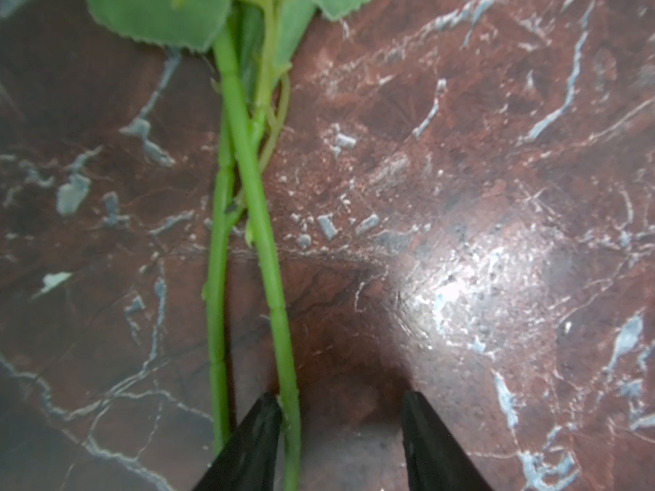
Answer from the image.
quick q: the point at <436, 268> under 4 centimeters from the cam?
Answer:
No
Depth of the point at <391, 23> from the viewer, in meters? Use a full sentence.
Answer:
The point at <391, 23> sits 0.077 meters from the camera.
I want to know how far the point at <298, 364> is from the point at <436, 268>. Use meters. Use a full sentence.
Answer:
Measured point to point, the point at <298, 364> and the point at <436, 268> are 0.053 meters apart.
